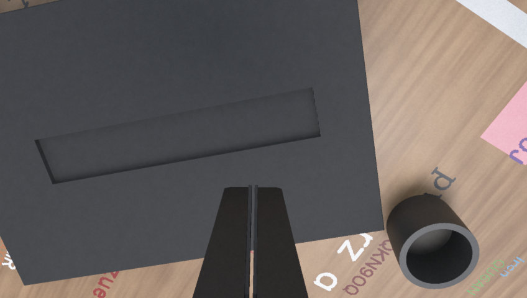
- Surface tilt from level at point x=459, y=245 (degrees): 89
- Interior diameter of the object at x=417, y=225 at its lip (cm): 3
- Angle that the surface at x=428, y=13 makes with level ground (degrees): 0
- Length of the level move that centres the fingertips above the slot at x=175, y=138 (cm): 4
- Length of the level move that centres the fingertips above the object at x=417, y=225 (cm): 11
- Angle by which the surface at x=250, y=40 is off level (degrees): 0
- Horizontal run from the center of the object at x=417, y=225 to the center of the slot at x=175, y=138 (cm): 14
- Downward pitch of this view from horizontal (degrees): 69
